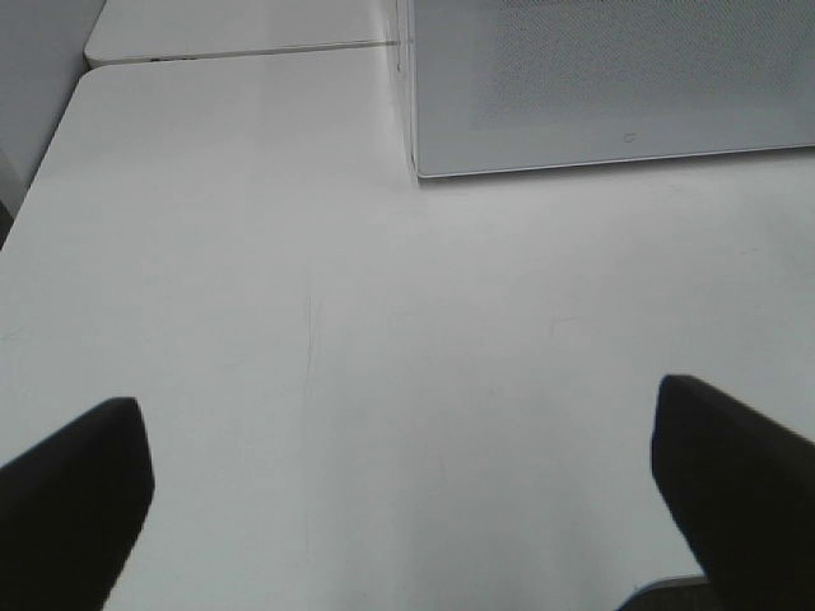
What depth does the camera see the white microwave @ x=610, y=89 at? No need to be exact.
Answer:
50 cm
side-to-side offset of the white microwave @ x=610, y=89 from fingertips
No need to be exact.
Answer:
17 cm right
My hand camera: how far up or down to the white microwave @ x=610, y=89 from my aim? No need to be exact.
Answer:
3 cm up
